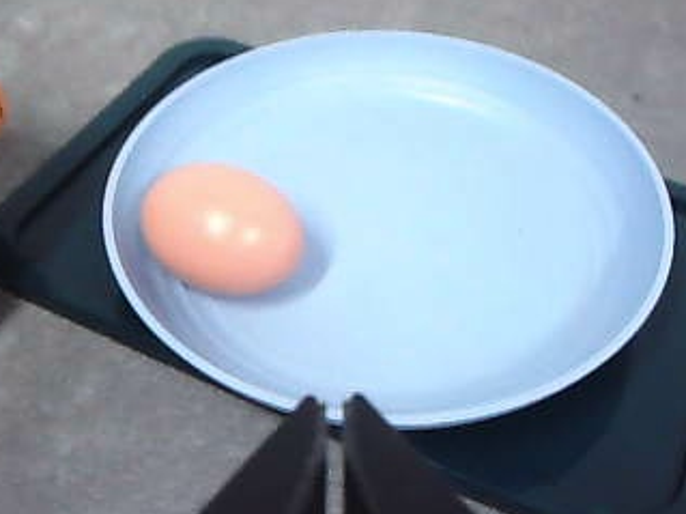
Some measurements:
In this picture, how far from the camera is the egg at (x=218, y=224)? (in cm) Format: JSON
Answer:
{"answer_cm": 31.4}
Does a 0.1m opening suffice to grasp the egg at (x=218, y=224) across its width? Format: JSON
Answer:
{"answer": true}
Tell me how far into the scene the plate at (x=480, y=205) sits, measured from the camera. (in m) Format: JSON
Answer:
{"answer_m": 0.372}
